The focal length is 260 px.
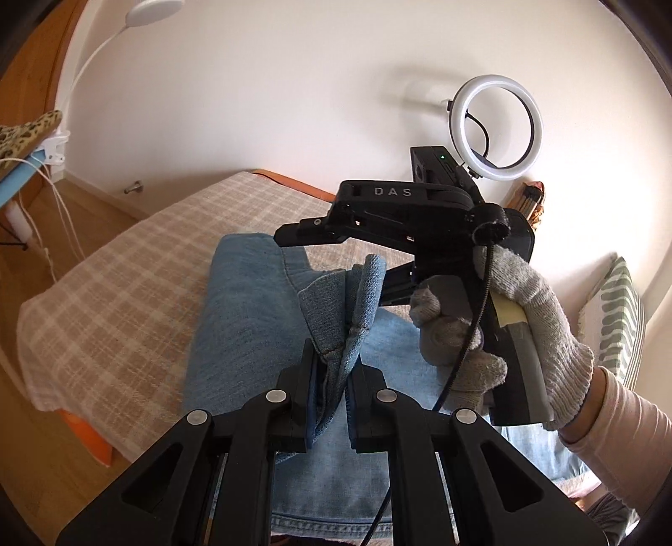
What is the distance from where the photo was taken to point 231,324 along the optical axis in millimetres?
188

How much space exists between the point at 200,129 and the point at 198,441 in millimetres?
799

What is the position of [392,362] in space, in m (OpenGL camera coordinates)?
(0.066, -0.089, -0.259)

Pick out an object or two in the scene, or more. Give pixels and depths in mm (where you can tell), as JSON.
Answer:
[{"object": "striped pillow", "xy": [618, 318]}, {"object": "beige plaid cover", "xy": [125, 276], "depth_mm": 213}, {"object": "ring light", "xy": [497, 127]}]

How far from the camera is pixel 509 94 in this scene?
39.9 centimetres

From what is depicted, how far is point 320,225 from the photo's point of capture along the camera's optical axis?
0.543 feet

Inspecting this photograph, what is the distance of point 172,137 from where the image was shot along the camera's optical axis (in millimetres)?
612

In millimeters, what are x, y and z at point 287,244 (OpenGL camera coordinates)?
(-31, 24, -182)

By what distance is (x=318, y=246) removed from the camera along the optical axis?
39.2 centimetres

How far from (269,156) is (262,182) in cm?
14.1

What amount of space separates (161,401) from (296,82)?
0.677 metres

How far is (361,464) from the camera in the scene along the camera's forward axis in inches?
6.25

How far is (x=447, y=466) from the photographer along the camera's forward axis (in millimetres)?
57

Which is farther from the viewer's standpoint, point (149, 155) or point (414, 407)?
point (149, 155)

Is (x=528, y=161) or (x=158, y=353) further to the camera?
(x=528, y=161)

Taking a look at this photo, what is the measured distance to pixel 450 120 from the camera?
41.9 centimetres

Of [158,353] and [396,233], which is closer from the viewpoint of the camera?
[396,233]

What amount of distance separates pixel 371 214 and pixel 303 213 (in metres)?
0.346
